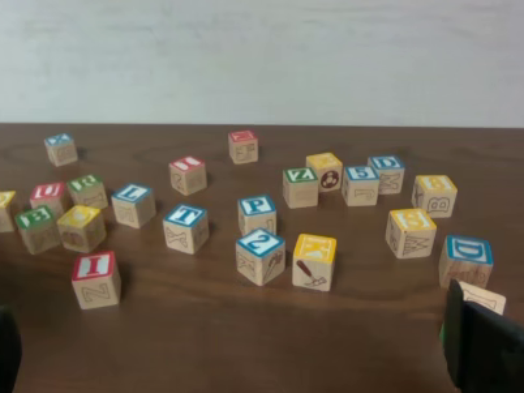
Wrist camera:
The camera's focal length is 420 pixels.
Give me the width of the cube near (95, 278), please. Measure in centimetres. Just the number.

3.3

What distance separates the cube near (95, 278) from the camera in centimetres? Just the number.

31.7

